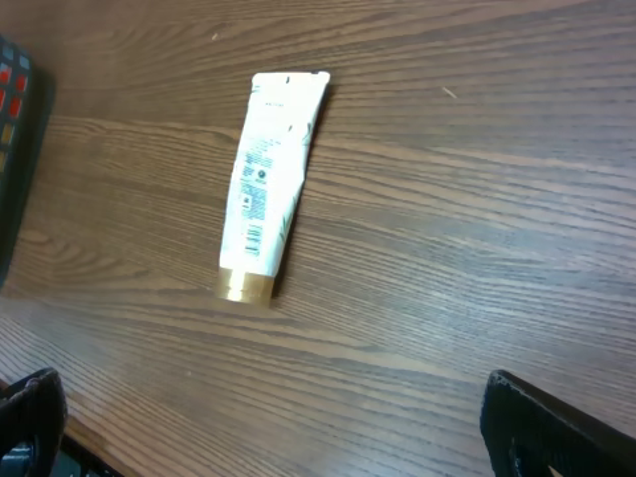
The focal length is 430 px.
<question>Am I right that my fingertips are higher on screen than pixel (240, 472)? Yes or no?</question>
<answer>Yes.</answer>
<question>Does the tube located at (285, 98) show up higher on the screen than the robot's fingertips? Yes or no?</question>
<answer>Yes.</answer>
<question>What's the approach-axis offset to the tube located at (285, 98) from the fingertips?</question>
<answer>~328 millimetres.</answer>
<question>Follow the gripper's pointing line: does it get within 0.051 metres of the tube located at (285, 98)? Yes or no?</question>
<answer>Yes.</answer>
